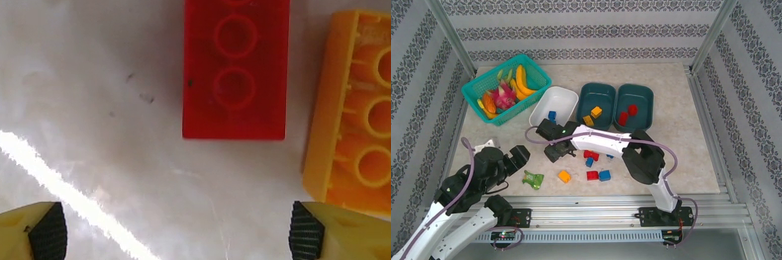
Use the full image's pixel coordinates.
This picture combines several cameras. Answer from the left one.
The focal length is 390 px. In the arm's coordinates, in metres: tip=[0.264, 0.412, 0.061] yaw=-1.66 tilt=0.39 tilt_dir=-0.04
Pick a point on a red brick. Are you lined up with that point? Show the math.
Red brick: pixel (238, 34)
Going straight down, the gripper lands at: (180, 160)
Error right in the picture ≈ 0.018 m
Error up in the picture ≈ 0.046 m
Picture right, in the arm's axes = (cos(yaw), sin(yaw)) = (cos(-1.66), sin(-1.66)) = (-0.089, -0.996)
Picture up, in the arm's axes = (-sin(yaw), cos(yaw)) = (0.996, -0.089)
Move = error right * picture right + error up * picture up = 0.018 * (-0.089, -0.996) + 0.046 * (0.996, -0.089) = (0.044, -0.022) m
New position = tip + move = (0.264, 0.412) + (0.044, -0.022) = (0.308, 0.390) m
Length of the move = sqrt(0.044^2 + (-0.022)^2) = 0.049 m
Lined up (within 0.02 m)? 0.049 >= 0.02, so no
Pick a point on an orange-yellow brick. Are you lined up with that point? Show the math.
Orange-yellow brick: pixel (380, 114)
Going straight down, the gripper lands at: (180, 160)
Error right in the picture ≈ 0.064 m
Error up in the picture ≈ 0.020 m
Picture right, in the arm's axes = (cos(yaw), sin(yaw)) = (cos(-1.66), sin(-1.66)) = (-0.089, -0.996)
Picture up, in the arm's axes = (-sin(yaw), cos(yaw)) = (0.996, -0.089)
Move = error right * picture right + error up * picture up = 0.064 * (-0.089, -0.996) + 0.020 * (0.996, -0.089) = (0.014, -0.066) m
New position = tip + move = (0.264, 0.412) + (0.014, -0.066) = (0.278, 0.346) m
Length of the move = sqrt(0.014^2 + (-0.066)^2) = 0.067 m
Lined up (within 0.02 m)? 0.067 >= 0.02, so no
